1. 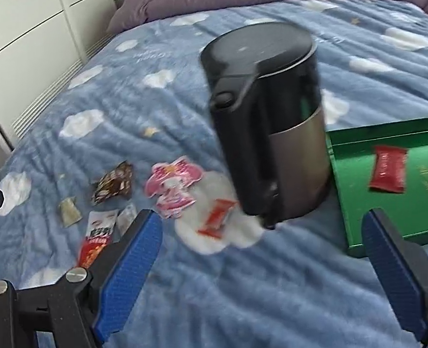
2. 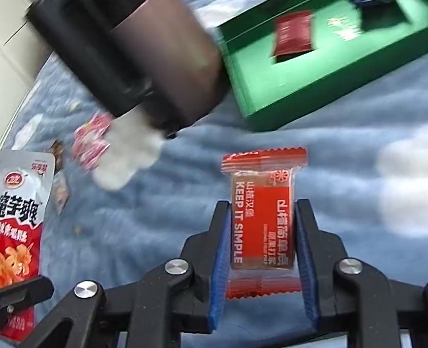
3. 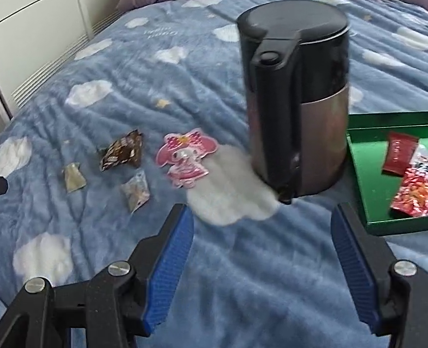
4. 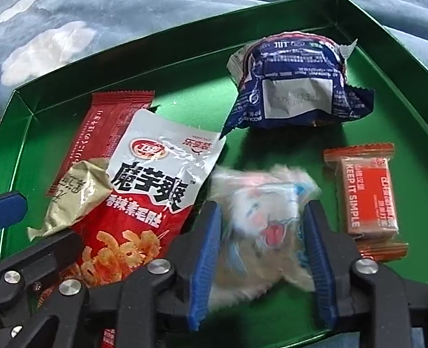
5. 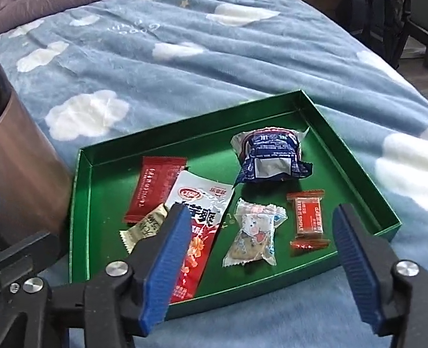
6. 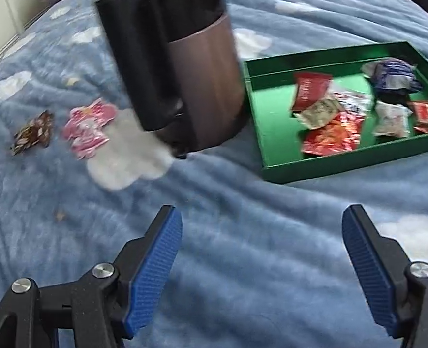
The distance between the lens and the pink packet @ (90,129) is 43.8 cm.
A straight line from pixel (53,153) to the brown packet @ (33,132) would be 5.7 cm long.
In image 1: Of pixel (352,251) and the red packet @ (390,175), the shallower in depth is pixel (352,251).
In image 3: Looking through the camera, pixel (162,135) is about 53.8 cm away.
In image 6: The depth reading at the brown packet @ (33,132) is 44.0 cm.
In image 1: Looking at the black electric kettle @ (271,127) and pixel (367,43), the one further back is pixel (367,43).
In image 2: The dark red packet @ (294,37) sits 34.2 cm from the camera.
